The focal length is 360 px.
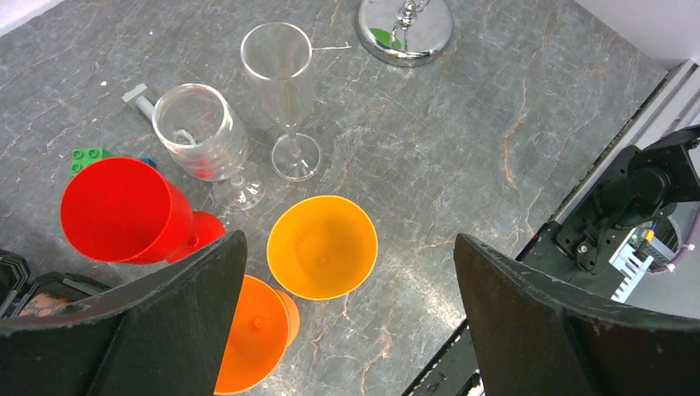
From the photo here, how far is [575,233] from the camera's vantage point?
1.512 feet

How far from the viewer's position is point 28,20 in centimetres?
49.4

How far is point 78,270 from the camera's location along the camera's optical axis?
410 millimetres

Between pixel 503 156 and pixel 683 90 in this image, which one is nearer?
pixel 503 156

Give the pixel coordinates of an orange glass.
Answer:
(251, 331)

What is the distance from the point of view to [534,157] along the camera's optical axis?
1.634ft

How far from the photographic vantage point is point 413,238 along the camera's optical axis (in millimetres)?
452

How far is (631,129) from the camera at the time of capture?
1.720 feet

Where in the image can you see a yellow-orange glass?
(322, 248)

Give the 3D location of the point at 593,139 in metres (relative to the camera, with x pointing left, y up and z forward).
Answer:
(-0.346, 0.088, 0.514)

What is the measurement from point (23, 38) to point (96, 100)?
0.467ft

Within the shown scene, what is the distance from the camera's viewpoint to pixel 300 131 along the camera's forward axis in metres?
0.479

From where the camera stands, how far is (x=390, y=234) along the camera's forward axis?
0.451m

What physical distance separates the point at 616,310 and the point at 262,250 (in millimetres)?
399

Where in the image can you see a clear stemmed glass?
(198, 133)

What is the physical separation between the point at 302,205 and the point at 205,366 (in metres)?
0.187

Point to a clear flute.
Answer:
[276, 54]

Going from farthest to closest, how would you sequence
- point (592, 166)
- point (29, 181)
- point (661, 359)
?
point (592, 166), point (29, 181), point (661, 359)

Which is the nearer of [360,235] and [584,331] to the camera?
[584,331]

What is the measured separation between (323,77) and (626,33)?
50.1 centimetres

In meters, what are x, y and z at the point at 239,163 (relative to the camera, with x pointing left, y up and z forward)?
(0.110, 0.034, 0.339)
